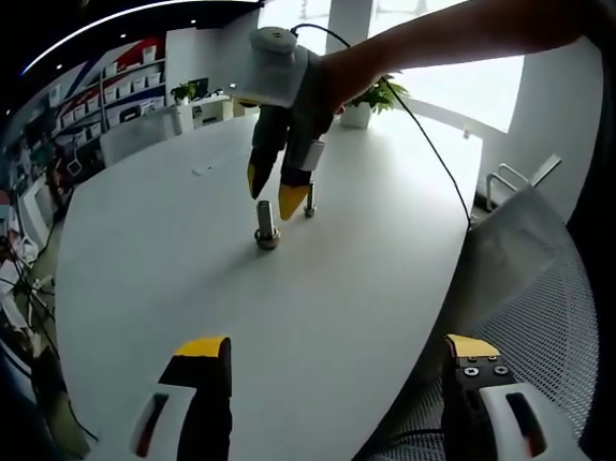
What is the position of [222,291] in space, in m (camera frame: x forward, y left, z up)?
(0.258, 0.106, -0.073)

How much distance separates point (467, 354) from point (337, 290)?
0.194m

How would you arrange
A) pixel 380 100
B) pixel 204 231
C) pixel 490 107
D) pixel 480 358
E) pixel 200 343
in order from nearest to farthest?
pixel 480 358 → pixel 200 343 → pixel 204 231 → pixel 380 100 → pixel 490 107

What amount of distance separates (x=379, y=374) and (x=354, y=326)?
6.0cm

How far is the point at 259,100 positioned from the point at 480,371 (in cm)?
23.3

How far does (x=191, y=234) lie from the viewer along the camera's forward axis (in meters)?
0.342

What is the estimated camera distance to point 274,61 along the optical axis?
5.65 inches

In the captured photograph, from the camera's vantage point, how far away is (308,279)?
27.5cm

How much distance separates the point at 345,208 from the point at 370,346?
0.828 feet

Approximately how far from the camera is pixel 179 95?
2.878 meters

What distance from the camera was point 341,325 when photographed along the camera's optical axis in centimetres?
22.5

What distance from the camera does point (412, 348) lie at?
0.196 m

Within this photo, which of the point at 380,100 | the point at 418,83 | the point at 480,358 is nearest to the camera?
the point at 480,358

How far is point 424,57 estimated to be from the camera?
16.7cm

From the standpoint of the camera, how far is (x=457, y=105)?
196.5cm

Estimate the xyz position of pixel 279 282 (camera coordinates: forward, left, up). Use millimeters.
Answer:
(271, 35, -63)

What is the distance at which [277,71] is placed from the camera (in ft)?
0.494

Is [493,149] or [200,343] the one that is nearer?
[200,343]

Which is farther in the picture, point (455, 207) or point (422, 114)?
point (422, 114)

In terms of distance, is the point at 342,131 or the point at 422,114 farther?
the point at 422,114

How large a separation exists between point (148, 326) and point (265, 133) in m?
0.272

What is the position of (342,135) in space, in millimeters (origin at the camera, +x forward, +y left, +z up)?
(805, -127, 363)

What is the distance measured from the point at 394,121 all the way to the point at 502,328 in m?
1.311
